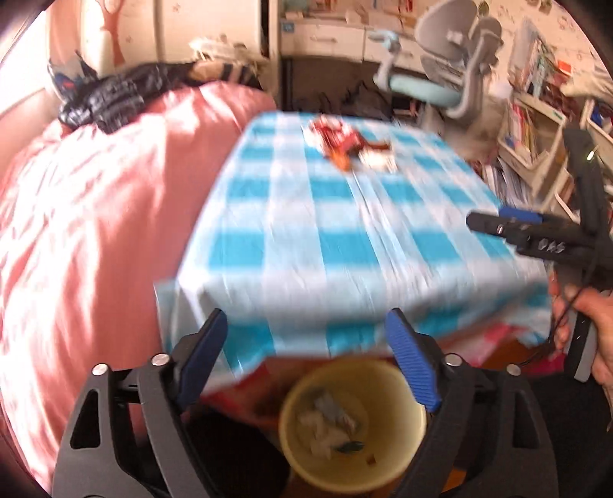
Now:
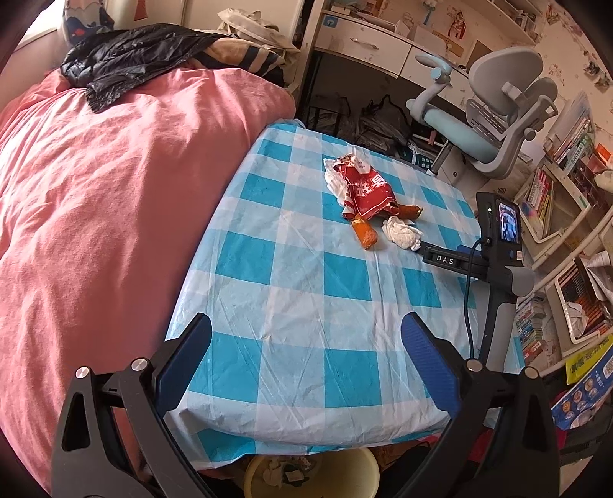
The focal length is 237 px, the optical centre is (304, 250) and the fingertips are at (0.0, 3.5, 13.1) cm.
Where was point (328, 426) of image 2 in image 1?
[330, 283]
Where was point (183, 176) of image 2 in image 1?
[194, 155]
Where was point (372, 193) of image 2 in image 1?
[344, 138]
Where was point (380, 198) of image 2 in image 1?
[351, 139]
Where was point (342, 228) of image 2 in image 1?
[324, 165]
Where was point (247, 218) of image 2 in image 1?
[247, 170]
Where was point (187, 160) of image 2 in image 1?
[195, 145]
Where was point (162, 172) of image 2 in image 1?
[177, 152]
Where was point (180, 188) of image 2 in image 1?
[193, 161]
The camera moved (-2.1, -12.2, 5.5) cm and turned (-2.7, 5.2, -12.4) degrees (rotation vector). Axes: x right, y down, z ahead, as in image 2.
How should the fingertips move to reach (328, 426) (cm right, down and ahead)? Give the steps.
Same point in image 1: (330, 283)
Lens distortion: too large to triangulate
Depth ≈ 15.7 cm
Right of the camera ≈ 1.9 cm
Down from the camera ≈ 14.7 cm
Offset = (right, down, depth) - fingertips = (1.9, 14.7, 15.7) - (0.0, 3.5, 13.1) = (1.9, 11.2, 2.6) cm
Between the fingers? no
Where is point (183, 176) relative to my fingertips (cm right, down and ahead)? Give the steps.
Same point in image 1: (194, 155)
Lens distortion: too large to triangulate
Depth ≈ 25.9 cm
Right of the camera ≈ -15.2 cm
Down from the camera ≈ -9.2 cm
Offset = (right, down, depth) - fingertips = (-15.2, -9.2, 25.9) - (0.0, 3.5, 13.1) = (-15.2, -12.7, 12.8) cm
Between the fingers? no
